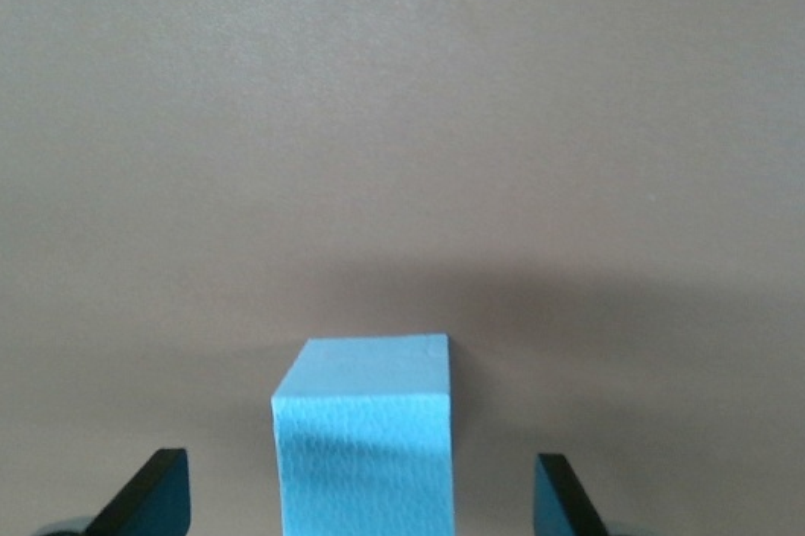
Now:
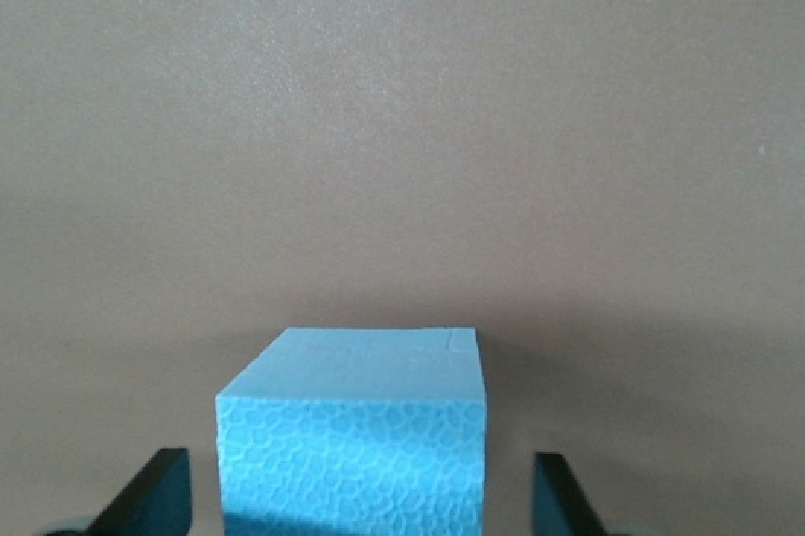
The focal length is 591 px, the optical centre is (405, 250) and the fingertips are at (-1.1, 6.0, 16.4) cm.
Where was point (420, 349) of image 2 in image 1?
[407, 354]
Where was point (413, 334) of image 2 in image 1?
[401, 341]
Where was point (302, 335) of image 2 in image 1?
[321, 345]
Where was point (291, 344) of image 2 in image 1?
[315, 353]
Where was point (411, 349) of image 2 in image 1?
[400, 354]
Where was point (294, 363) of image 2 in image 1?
[319, 369]
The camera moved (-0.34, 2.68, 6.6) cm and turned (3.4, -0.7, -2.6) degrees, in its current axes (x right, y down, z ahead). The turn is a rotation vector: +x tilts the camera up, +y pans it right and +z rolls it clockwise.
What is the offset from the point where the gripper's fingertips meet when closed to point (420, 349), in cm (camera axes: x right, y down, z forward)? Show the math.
Match in image 1: (407, 354)
Lens distortion: small
Without the rotation = (407, 354) rotated by (-3.4, 0.7, 2.6) degrees = (409, 391)
Parallax in y = 391 - 349 = 42 px
Pixels from centre = 391 - 250 = 141 px
Depth = (focal length * move down - pixels from centre * move ahead) / parallax = (591 * 2.68 - 141 * 6.6) / 42 = (1583.88 - 930.6) / 42 = 653.28 / 42 = 15.6 cm
Right of the camera = (x - centre x) * depth / focal length = (420 - 405) * 15.6 / 591 = 0.4 cm
Down from the camera = (y - centre y) * depth / focal length = (349 - 250) * 15.6 / 591 = 2.6 cm
Offset = (right, down, depth) - fingertips = (0.4, 2.6, 15.6) - (-1.1, 6.0, 16.4) = (1.5, -3.4, -0.8) cm
Would closing now pinch that exact spot? no
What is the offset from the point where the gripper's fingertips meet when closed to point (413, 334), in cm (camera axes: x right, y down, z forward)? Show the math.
Match in image 1: (401, 341)
Lens distortion: small
Without the rotation = (401, 341) rotated by (-3.4, 0.7, 2.6) degrees = (403, 377)
Parallax in y = 377 - 334 = 43 px
Pixels from centre = 377 - 250 = 127 px
Depth = (focal length * move down - pixels from centre * move ahead) / parallax = (591 * 2.68 - 127 * 6.6) / 43 = (1583.88 - 838.2) / 43 = 745.68 / 43 = 17.3 cm
Right of the camera = (x - centre x) * depth / focal length = (413 - 405) * 17.3 / 591 = 0.2 cm
Down from the camera = (y - centre y) * depth / focal length = (334 - 250) * 17.3 / 591 = 2.5 cm
Offset = (right, down, depth) - fingertips = (0.2, 2.5, 17.3) - (-1.1, 6.0, 16.4) = (1.3, -3.5, 0.9) cm
Would closing now pinch that exact spot? no
